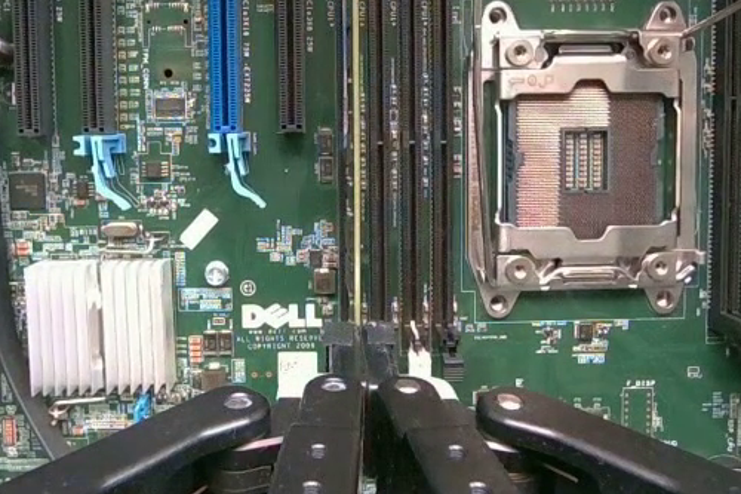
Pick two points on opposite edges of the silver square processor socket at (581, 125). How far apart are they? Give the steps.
Real size ≈ 8.4 cm
Opposite edges: (580, 30), (585, 288)
Size in pixels = √((585 − 580)² + (288 − 30)²) = 258 px
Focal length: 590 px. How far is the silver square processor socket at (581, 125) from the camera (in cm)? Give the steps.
Distance = focal length × real size / size in pixels = 590 × 8.4 / 258 = 19.2 cm
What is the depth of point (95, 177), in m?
0.175
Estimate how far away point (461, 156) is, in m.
0.192
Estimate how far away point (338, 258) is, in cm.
19.3
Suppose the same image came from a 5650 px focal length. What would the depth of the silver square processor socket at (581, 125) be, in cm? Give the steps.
Distance = focal length × real size / size in pixels = 5650 × 8.4 / 258 = 184.0 cm
